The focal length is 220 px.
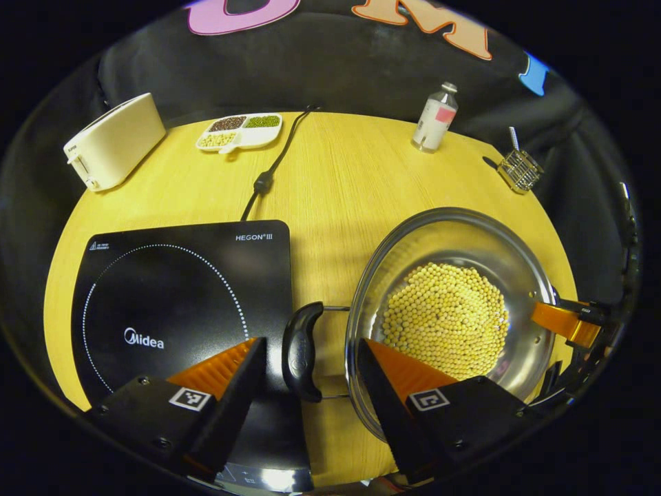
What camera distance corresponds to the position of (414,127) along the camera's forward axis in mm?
457

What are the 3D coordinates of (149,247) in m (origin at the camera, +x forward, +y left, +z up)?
(0.162, 0.175, 0.001)

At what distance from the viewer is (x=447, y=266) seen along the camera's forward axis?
23.6 cm

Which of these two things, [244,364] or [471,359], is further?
[471,359]

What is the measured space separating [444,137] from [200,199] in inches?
22.95

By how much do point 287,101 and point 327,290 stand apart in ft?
1.59

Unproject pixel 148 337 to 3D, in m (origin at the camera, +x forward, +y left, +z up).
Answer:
(0.122, 0.149, -0.086)

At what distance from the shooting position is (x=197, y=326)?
0.14 metres

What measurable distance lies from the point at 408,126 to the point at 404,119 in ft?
0.14

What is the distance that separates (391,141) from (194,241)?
0.42 m

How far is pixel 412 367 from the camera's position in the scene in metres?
0.10

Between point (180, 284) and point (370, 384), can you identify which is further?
point (180, 284)

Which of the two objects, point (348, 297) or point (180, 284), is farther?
point (348, 297)

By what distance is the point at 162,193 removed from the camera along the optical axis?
26.0 centimetres

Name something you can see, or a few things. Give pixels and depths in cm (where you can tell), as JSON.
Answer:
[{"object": "wire holder", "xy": [519, 171]}, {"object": "pot", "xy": [457, 303], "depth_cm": 22.0}, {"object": "cooktop", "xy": [175, 296], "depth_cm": 14.5}, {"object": "toaster", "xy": [113, 141]}, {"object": "bottle", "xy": [434, 117], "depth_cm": 31.0}, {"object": "divided dish", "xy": [239, 131], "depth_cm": 33.7}]

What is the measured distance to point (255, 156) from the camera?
0.32 meters

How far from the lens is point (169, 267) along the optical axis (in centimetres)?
15.6

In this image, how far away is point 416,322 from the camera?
0.20 meters
